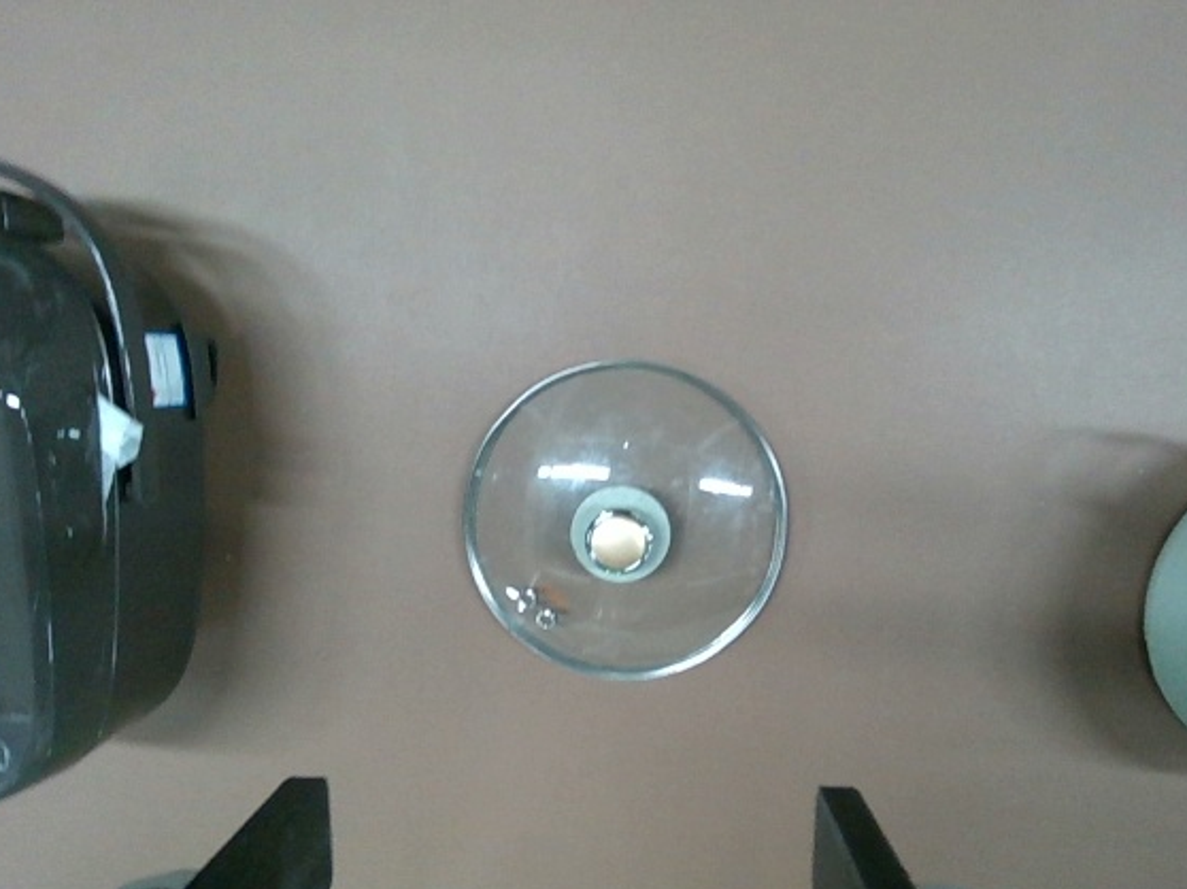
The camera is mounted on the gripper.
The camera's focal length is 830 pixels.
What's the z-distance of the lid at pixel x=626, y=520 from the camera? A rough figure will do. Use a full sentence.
The lid at pixel x=626, y=520 has a depth from the camera of 56 centimetres.
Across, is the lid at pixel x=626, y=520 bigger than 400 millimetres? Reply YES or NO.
NO.
